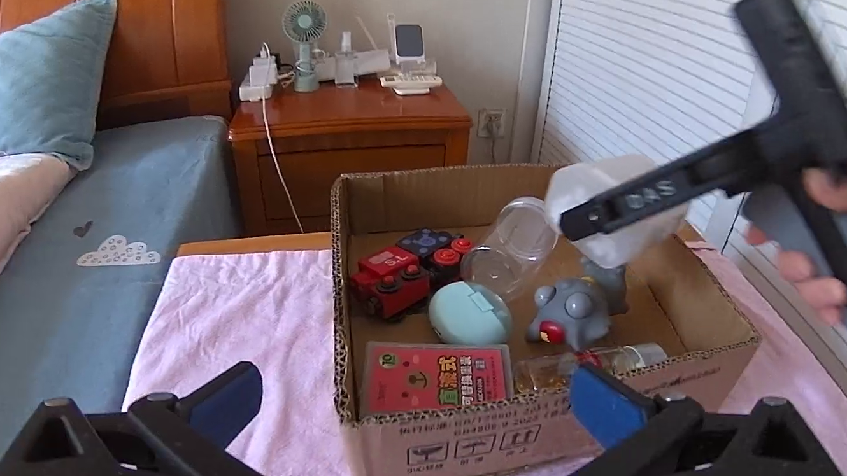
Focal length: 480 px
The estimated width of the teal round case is 0.05m.
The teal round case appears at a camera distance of 0.31m.
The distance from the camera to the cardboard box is 0.24m.
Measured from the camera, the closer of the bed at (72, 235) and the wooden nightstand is the bed.
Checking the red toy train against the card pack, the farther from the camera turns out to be the red toy train.
